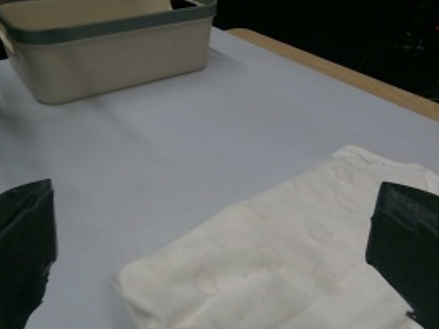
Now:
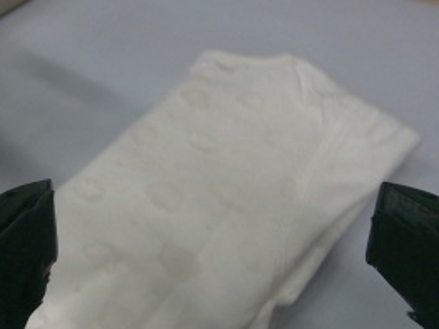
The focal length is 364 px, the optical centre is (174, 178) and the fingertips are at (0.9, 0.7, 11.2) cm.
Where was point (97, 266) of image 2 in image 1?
[262, 264]
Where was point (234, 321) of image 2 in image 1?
out of view
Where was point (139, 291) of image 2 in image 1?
[294, 291]
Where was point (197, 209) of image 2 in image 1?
[343, 248]
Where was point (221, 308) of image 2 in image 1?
[360, 321]
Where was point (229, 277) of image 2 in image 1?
[367, 302]
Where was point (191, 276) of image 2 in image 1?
[334, 294]
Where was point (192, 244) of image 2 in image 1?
[337, 272]
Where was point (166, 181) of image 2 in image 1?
[319, 222]
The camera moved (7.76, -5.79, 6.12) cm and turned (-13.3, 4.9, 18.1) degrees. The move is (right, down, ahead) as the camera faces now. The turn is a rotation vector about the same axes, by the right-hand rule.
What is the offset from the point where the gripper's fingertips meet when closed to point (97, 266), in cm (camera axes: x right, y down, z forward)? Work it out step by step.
Match in image 1: (262, 264)
Lens distortion: small
Without the rotation = (262, 264) rotated by (13.3, -4.9, -18.1) degrees = (237, 153)
Shift in x = 237 - 97 = 140 px
Pixels from centre = 237 - 174 = 63 px
Depth = (focal length * move right - pixels from centre * move ahead) / shift = (364 * 7.76 - 63 * 6.12) / 140 = (2824.64 - 385.56) / 140 = 2439.08 / 140 = 17.4 cm
Right of the camera = (x - centre x) * depth / focal length = (97 - 174) * 17.4 / 364 = -3.7 cm
Down from the camera = (y - centre y) * depth / focal length = (266 - 178) * 17.4 / 364 = 4.2 cm
Offset = (right, down, depth) - fingertips = (-3.7, 4.2, 17.4) - (0.9, 0.7, 11.2) = (-4.6, 3.5, 6.2) cm
Would the fingertips close on that exact spot? no
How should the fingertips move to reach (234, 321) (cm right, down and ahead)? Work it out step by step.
Match in image 1: out of view, so can't triangulate
Depth: about 15.1 cm
Right of the camera = (x - centre x) * depth / focal length = (234 - 174) * 15.1 / 364 = 2.5 cm
Down from the camera = (y - centre y) * depth / focal length = (321 - 178) * 15.1 / 364 = 5.9 cm
Offset = (right, down, depth) - fingertips = (2.5, 5.9, 15.1) - (0.9, 0.7, 11.2) = (1.6, 5.2, 3.9) cm
Would the fingertips close on that exact spot? no
